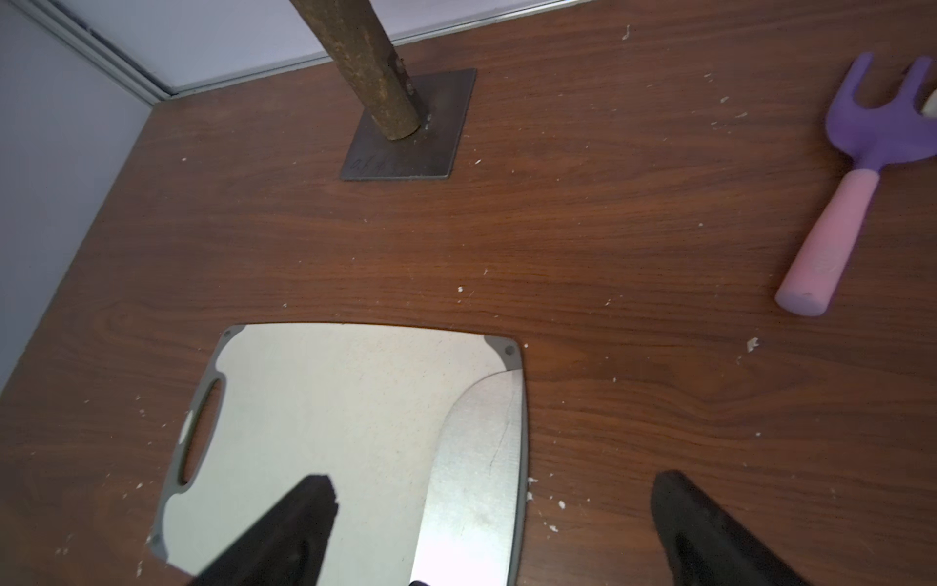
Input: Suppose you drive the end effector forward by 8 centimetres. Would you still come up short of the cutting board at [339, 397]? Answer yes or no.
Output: yes
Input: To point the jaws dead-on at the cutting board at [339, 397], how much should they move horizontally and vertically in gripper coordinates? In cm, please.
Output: 13.2 centimetres left and 12.5 centimetres down
